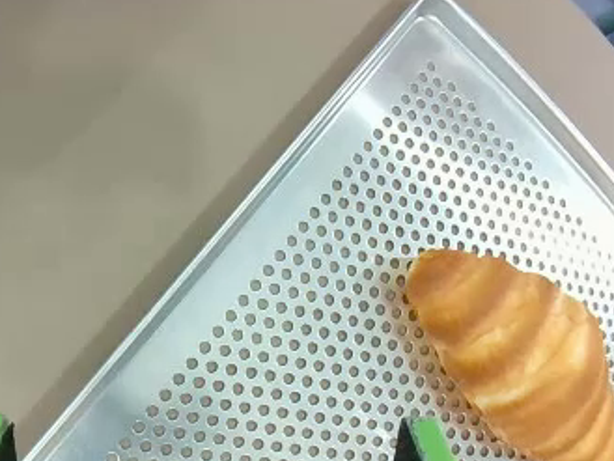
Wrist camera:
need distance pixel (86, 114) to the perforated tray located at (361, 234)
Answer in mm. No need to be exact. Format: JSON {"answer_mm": 126}
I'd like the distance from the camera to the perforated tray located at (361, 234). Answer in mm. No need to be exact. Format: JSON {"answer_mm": 292}
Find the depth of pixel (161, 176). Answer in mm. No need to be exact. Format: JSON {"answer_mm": 267}
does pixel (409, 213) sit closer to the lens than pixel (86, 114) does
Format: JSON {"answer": false}
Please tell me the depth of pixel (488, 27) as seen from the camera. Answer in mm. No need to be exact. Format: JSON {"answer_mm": 338}
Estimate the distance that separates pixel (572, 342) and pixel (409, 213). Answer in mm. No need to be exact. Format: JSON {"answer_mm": 92}
